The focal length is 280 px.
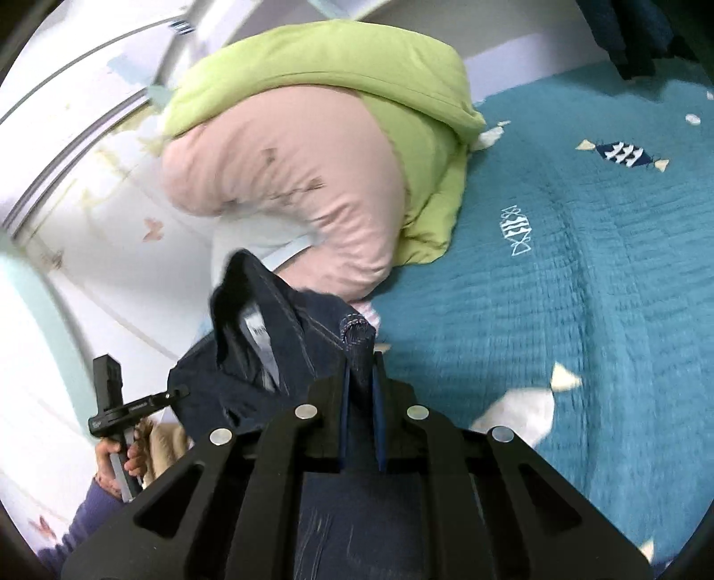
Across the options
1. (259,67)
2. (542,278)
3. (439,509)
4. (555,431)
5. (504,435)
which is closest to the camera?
(439,509)

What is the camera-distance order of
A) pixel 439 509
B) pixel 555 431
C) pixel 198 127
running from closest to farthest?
pixel 439 509
pixel 555 431
pixel 198 127

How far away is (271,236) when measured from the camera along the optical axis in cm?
45.2

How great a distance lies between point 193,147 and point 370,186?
0.327 metres

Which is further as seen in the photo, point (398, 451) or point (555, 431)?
point (555, 431)

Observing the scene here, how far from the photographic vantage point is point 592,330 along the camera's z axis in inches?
7.76

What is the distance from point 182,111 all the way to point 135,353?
689 millimetres

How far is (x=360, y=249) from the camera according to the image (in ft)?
1.180

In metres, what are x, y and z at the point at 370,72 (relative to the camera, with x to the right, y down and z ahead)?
(0.017, -0.309, 0.292)

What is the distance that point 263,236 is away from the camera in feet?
1.514

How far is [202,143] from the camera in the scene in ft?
1.143

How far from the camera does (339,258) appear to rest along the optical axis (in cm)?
38.7

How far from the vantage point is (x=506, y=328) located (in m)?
0.272

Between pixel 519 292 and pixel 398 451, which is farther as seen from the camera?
pixel 519 292

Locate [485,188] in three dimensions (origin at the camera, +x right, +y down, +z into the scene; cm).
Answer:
(22.3, -18.4, 41.9)

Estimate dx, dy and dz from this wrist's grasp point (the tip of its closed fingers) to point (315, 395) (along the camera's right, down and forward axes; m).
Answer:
(-0.016, 0.000, -0.037)

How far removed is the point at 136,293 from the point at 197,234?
0.309 m

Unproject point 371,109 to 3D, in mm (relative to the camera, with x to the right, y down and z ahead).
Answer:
(17, -245, 308)

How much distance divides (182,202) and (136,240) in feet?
1.294

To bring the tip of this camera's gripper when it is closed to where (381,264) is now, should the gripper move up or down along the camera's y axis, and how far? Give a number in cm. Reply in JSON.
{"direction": "up", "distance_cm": 7.5}

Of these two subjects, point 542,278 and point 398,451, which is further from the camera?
point 542,278

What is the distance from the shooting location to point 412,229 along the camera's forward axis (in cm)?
38.7

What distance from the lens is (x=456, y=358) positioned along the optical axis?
295 mm

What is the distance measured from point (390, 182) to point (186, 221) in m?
0.825

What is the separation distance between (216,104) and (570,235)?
1.835ft

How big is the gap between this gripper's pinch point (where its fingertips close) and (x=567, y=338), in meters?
0.226

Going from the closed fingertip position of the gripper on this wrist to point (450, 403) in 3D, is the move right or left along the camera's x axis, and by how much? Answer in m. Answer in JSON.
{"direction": "right", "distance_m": 0.098}
